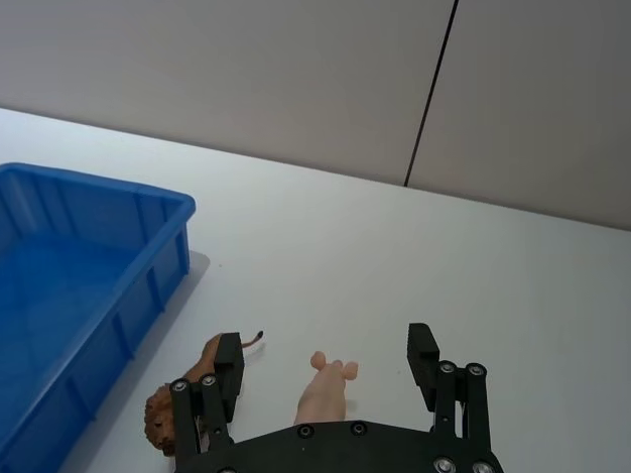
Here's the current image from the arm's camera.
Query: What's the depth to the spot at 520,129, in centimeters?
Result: Somewhere near 45.9 centimeters.
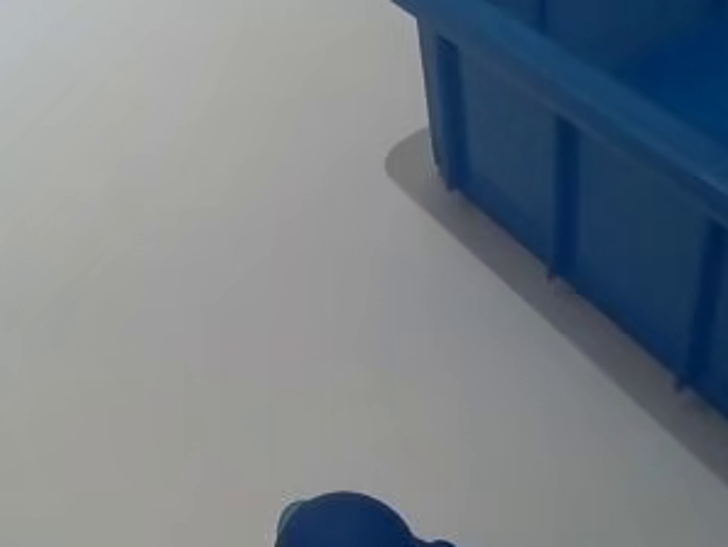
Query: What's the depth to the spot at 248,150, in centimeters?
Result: Somewhere near 30.8 centimeters.
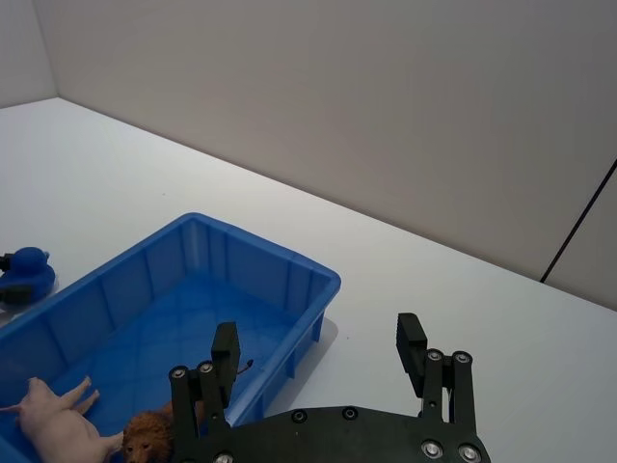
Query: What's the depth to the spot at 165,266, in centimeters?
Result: Somewhere near 37.6 centimeters.
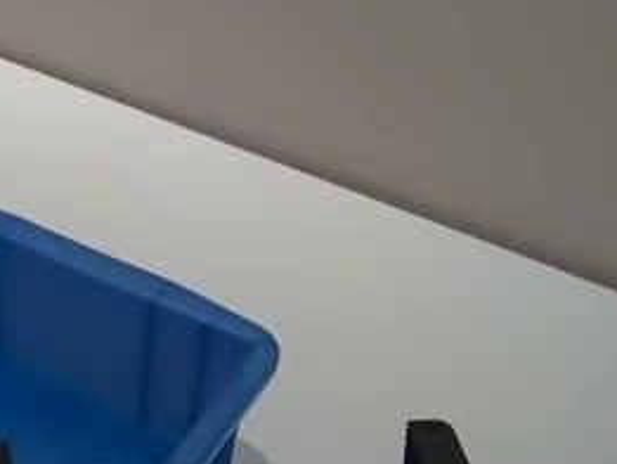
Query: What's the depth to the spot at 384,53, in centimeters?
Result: Somewhere near 51.4 centimeters.
